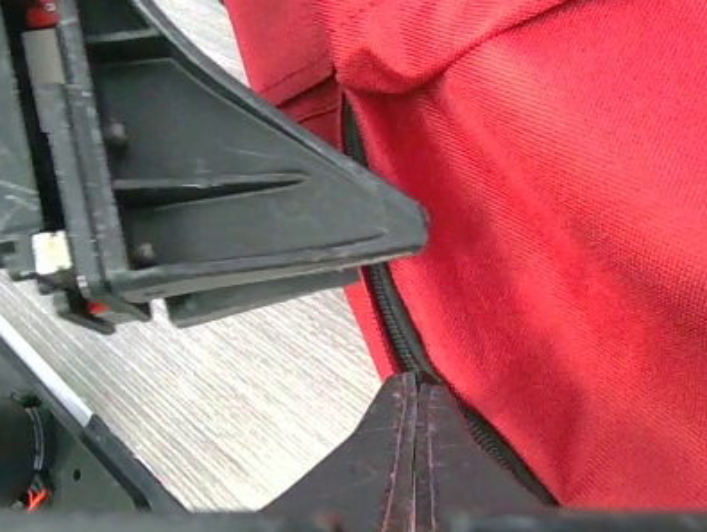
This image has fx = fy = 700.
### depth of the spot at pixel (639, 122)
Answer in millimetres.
Approximately 170 millimetres.

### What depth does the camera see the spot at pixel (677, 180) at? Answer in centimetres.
It's roughly 16.4 centimetres from the lens.

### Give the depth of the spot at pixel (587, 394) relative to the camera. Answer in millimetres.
Its depth is about 183 millimetres.

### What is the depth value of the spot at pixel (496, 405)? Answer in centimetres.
Its depth is about 20.0 centimetres.

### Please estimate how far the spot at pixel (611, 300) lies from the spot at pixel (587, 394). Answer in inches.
1.1 inches or so.

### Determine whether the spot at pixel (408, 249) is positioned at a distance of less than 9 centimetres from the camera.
no

